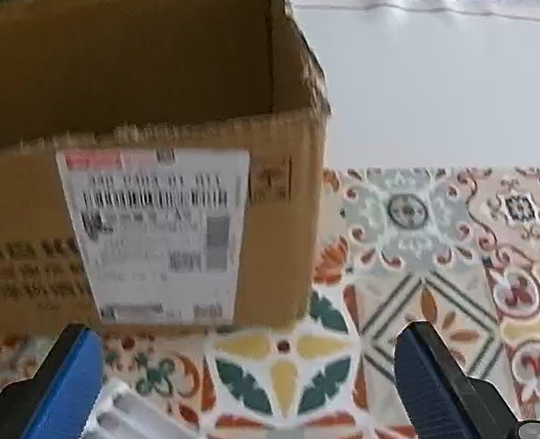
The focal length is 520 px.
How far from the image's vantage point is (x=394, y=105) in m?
0.44

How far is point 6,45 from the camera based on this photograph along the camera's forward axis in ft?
0.96

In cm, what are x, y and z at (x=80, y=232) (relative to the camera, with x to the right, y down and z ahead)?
(-8.3, 0.6, 21.9)

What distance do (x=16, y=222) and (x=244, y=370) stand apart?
15.2 centimetres

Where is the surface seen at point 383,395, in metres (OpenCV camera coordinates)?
(0.065, 0.100, 0.278)

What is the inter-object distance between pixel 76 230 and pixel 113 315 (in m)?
0.07

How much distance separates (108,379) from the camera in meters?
0.28

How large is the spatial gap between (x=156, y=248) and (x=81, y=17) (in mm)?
160

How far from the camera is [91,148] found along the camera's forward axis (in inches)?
7.26

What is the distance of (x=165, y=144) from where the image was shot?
0.19 meters

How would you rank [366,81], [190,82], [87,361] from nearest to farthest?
[87,361], [190,82], [366,81]

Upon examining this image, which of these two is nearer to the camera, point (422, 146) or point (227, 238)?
point (227, 238)

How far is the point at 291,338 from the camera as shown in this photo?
0.30 m

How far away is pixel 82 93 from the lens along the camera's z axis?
32.8 centimetres

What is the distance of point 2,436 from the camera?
2.92 inches

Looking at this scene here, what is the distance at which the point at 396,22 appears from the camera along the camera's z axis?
0.54 m

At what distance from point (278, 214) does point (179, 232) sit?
0.04 metres

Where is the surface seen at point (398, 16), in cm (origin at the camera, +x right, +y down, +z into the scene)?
(14.7, -22.8, 54.5)

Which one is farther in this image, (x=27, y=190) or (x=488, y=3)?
(x=488, y=3)

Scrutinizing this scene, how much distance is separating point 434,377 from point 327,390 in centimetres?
19.6

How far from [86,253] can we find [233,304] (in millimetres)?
85

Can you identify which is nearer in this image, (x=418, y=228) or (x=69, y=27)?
(x=69, y=27)

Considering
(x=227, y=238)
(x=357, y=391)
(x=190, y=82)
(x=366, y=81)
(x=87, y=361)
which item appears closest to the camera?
(x=87, y=361)
